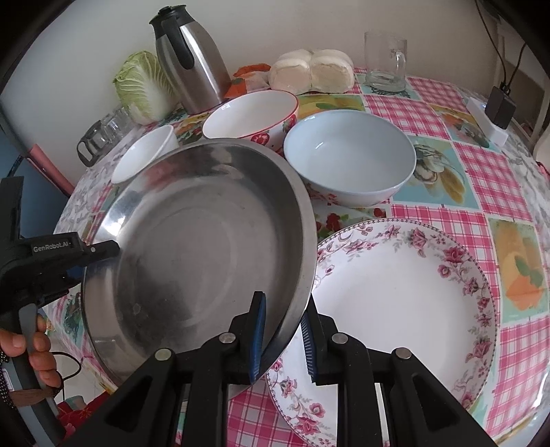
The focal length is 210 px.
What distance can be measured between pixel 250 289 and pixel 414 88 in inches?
18.81

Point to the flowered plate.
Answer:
(406, 292)

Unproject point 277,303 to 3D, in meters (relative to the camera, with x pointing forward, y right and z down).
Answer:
(0.130, -0.001, 0.038)

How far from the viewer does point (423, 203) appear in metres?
0.175

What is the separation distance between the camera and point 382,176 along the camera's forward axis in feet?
0.543

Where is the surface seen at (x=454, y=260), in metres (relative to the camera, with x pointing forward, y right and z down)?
(0.127, 0.142, 0.015)

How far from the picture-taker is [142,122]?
16.10 inches

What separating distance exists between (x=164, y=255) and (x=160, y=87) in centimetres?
46.0

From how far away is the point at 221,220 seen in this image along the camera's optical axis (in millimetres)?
171

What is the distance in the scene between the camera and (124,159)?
0.254 meters

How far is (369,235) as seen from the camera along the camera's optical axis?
153 mm

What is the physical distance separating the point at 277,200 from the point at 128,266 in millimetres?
164

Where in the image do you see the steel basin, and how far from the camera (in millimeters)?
(193,240), 170 millimeters

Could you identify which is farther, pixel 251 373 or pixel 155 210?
pixel 155 210

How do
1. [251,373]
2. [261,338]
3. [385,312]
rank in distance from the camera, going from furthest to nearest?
[385,312]
[261,338]
[251,373]

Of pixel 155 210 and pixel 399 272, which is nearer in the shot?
pixel 399 272

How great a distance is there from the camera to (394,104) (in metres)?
0.253

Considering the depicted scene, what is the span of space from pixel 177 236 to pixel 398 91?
0.441 meters

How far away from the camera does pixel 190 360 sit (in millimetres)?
68
